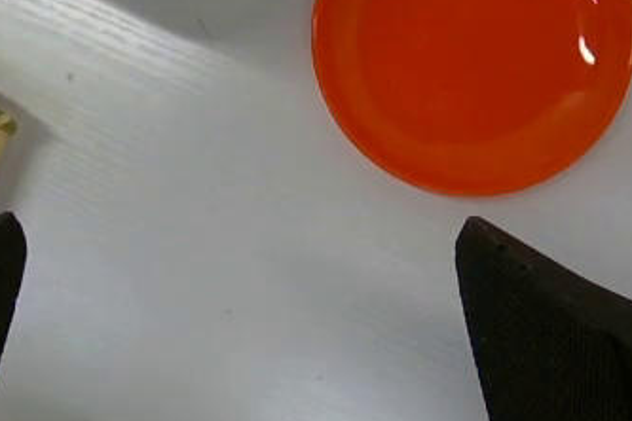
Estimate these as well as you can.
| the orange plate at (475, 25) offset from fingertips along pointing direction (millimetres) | 190 |
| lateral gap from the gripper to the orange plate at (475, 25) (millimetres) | 104 right |
